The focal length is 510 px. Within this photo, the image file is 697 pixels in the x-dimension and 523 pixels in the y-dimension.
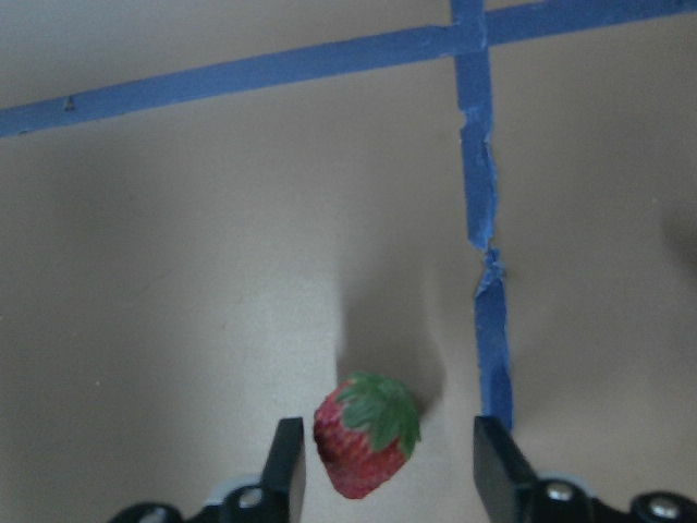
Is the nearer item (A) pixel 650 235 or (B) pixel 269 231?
(A) pixel 650 235

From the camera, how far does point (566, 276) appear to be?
0.15 meters

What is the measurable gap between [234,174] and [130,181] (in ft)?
0.13

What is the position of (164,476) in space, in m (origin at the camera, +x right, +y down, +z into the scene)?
(-0.070, 0.081, 0.191)

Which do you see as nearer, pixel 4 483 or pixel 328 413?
pixel 328 413

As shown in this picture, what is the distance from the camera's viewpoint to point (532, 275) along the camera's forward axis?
0.15 meters

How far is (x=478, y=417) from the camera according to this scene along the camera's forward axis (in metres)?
0.14

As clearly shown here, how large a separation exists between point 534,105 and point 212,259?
0.373 feet

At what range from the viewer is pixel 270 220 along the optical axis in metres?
0.17

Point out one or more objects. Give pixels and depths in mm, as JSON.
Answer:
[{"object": "strawberry", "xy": [368, 447], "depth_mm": 143}]

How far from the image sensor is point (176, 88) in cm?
16.9

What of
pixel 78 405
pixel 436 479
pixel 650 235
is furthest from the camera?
pixel 78 405

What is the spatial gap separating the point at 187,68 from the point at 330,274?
8.3 cm

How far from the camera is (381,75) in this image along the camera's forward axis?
0.15 metres

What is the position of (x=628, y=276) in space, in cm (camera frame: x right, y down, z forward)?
(8.1, 0.4, 14.8)

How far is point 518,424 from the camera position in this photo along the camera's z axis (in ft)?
0.53

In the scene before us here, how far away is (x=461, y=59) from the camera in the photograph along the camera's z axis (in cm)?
14.9

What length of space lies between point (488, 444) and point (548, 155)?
8.3 cm
